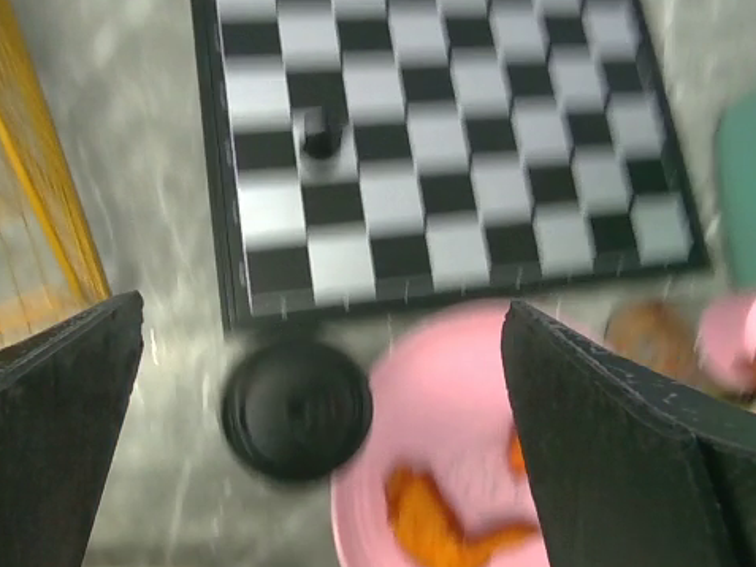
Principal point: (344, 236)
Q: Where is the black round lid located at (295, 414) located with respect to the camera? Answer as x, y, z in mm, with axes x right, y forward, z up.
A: (-19, 243, -69)
